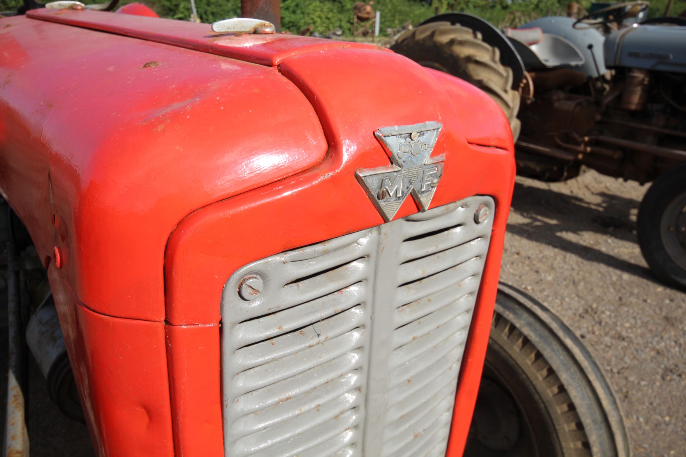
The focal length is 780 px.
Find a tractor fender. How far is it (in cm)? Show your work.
Pixel: (489, 39)
Edge pixels: (445, 13), (523, 68)
Apparent size = sqrt((523 - 445)^2 + (68 - 13)^2) = 95 px
Physical size ≈ 60.9 cm
Distance = focal length * physical size / apparent size = 780 * 60.9 / 95 = 500.0 cm
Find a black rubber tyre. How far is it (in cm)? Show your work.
Pixel: (463, 61)
Edge pixels: (413, 29), (518, 97)
Apparent size = sqrt((518 - 413)^2 + (97 - 29)^2) = 125 px
Physical size ≈ 74.5 cm
Distance = focal length * physical size / apparent size = 780 * 74.5 / 125 = 464.9 cm
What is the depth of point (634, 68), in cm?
486.9
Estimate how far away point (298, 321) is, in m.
1.994
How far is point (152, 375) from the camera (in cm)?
191.1
